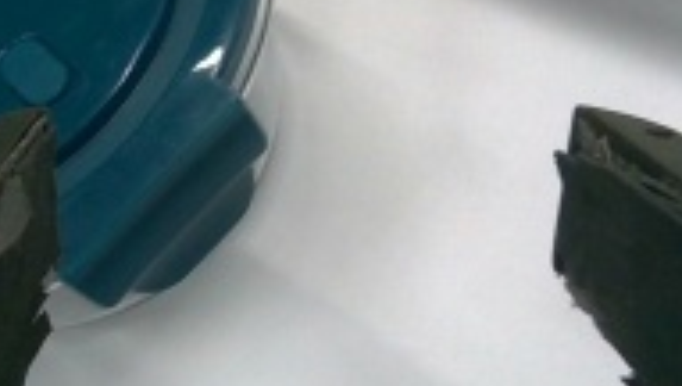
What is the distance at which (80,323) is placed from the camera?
0.710 ft

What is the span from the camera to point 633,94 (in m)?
0.209

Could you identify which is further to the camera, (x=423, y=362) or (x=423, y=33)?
(x=423, y=33)

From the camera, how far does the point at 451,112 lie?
0.220 m

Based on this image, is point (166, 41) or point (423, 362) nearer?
point (166, 41)

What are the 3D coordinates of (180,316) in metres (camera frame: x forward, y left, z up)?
(0.212, 0.044, -0.033)

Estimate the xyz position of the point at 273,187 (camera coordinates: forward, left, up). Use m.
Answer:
(0.223, 0.020, 0.002)

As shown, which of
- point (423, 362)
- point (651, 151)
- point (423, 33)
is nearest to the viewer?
point (651, 151)

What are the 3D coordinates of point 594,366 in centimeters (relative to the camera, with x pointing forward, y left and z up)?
(18.4, -5.5, -3.8)

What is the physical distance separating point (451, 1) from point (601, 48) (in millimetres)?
45

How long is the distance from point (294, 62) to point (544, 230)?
0.090m

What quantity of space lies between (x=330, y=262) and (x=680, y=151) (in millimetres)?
126

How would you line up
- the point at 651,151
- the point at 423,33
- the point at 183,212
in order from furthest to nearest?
the point at 423,33 > the point at 183,212 > the point at 651,151

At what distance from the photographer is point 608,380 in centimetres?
18.3

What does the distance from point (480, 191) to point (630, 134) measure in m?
0.112

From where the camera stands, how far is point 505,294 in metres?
0.196

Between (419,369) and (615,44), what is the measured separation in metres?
0.101

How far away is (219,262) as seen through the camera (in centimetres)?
21.7

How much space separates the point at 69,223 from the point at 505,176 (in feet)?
0.368

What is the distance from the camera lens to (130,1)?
6.62 inches

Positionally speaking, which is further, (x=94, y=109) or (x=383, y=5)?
(x=383, y=5)

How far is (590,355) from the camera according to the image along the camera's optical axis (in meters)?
0.185

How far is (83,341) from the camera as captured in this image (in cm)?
21.5
